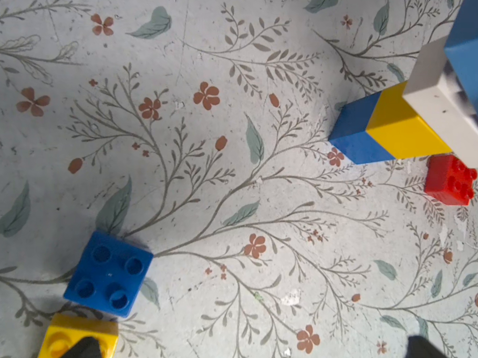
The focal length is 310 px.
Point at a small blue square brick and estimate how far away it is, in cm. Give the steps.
Position in the image: (112, 270)
Endpoints: (78, 263), (139, 289)
Apparent size = √((139 - 78)² + (289 - 263)²) = 66 px
Physical size ≈ 3.1 cm
Depth = focal length · physical size / apparent size = 310 · 3.1 / 66 = 14.6 cm
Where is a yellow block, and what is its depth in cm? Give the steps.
Position in the image: (398, 130)
Endpoints: (379, 97), (419, 156)
Apparent size = √((419 - 379)² + (156 - 97)²) = 71 px
Physical size ≈ 4.2 cm
Depth = focal length · physical size / apparent size = 310 · 4.2 / 71 = 18.3 cm
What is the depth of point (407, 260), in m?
0.259
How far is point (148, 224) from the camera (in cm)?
18.1
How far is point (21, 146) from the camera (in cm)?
15.9
